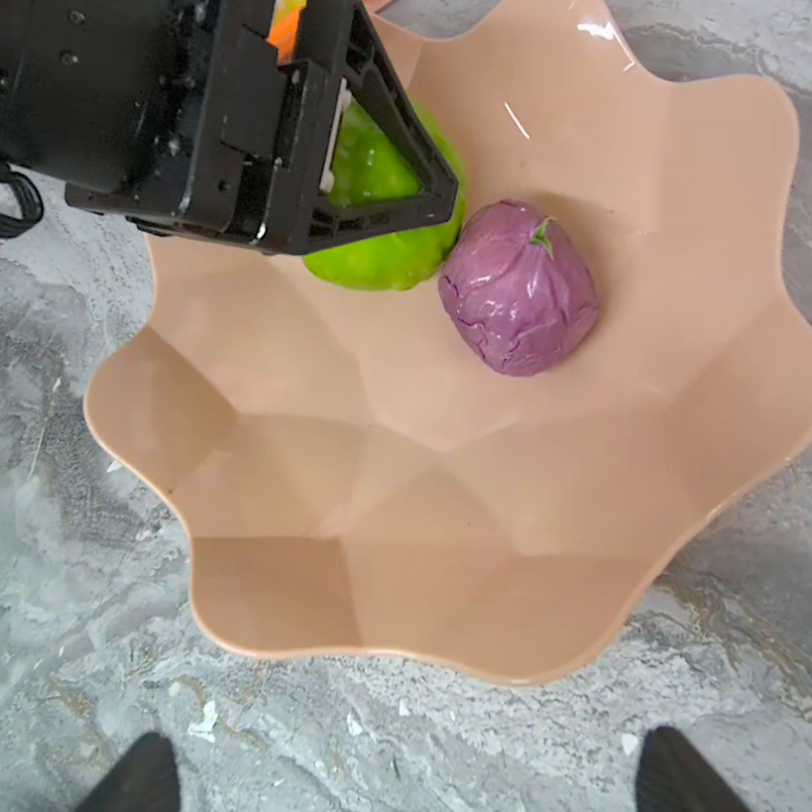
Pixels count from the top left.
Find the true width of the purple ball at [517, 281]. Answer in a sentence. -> In reality, the purple ball at [517, 281] is 48 mm wide.
